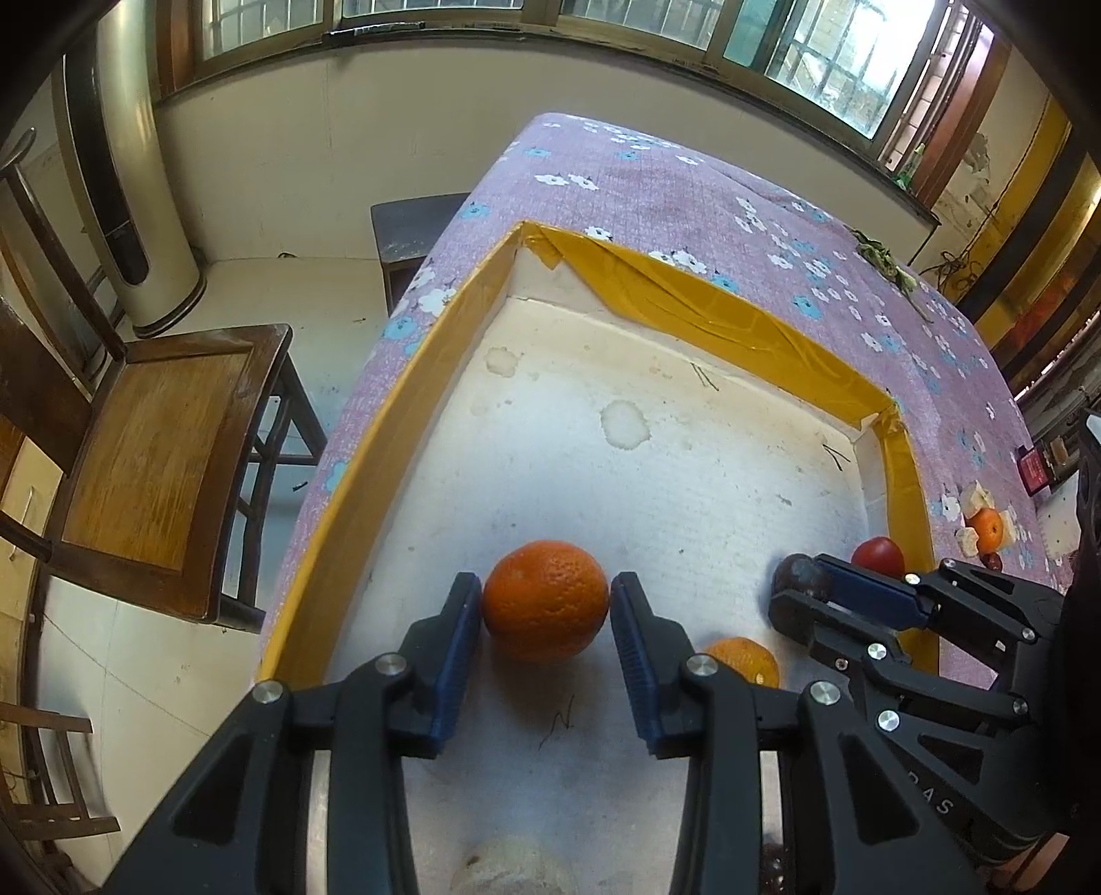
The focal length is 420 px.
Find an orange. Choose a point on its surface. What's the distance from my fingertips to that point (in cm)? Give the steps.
Where the fingertips would meet: at (542, 584), depth: about 13.1 cm
Orange: at (544, 597), depth: about 10.3 cm
Forward = object depth - fingertip depth = 10.3 - 13.1 = -2.8 cm
Right of the fingertips: about 0.0 cm
Down from the fingertips: about -0.4 cm
Straight-line distance = sqrt(forward^2 + right^2 + down^2) = sqrt((-2.8)^2 + 0.0^2 + (-0.4)^2) = 2.8 cm
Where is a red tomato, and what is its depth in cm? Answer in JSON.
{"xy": [877, 554], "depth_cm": 14.6}
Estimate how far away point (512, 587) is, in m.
0.105
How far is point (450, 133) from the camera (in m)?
0.900
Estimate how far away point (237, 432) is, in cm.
43.2
